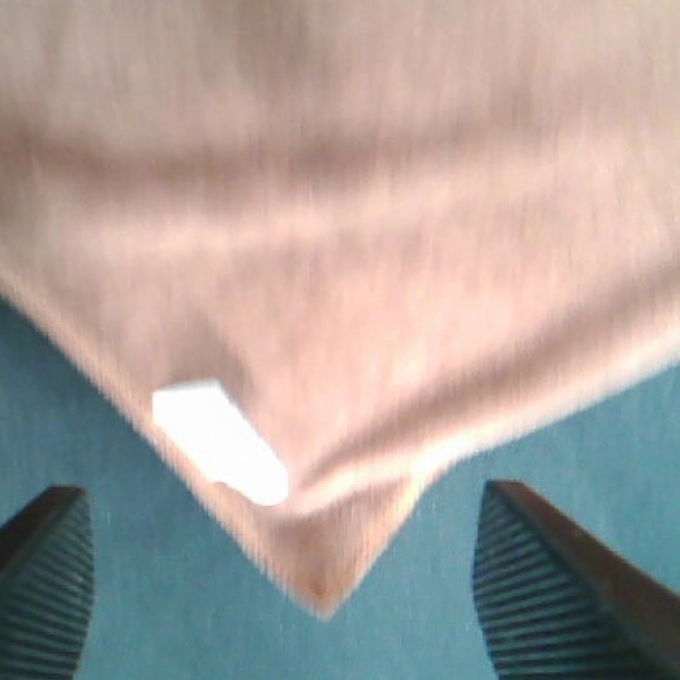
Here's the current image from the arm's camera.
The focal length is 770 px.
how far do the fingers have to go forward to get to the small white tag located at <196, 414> Around 8.0 centimeters forward.
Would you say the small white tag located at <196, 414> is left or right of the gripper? I'd say left.
